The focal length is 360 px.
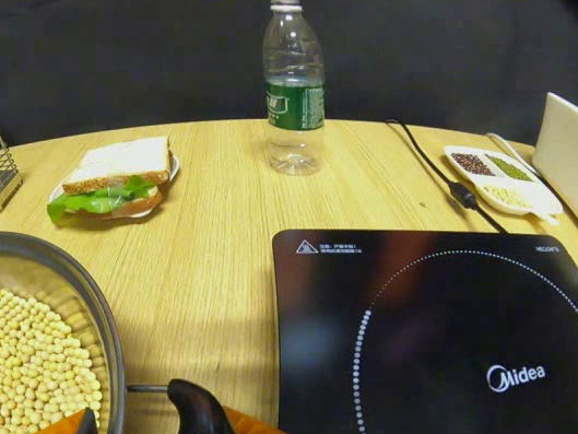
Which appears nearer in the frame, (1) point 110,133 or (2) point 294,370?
(2) point 294,370

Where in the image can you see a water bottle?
(293, 86)

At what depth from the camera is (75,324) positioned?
0.535 ft

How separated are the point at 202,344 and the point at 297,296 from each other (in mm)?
79

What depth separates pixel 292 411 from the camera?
0.442 feet

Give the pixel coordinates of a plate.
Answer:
(174,167)

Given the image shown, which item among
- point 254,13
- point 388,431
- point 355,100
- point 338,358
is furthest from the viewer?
point 355,100

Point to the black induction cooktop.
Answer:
(433, 354)

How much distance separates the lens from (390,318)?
0.181 m

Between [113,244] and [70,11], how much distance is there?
47.4 centimetres

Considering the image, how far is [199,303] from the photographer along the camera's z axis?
242 mm

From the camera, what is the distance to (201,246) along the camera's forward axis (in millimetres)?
295

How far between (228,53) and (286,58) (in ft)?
0.860

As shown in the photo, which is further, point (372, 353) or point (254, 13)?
point (254, 13)

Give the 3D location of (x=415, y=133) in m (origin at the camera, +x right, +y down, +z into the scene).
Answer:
(0.226, -0.157, 0.548)

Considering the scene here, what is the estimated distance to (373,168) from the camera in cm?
42.8

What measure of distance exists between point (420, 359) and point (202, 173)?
1.067ft

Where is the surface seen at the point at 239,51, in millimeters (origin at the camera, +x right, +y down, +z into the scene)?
(-52, -312, 526)

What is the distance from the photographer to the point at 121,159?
340 millimetres

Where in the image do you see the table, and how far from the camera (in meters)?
(203, 278), 0.263 meters

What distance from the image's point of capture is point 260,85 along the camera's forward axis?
1.881 ft
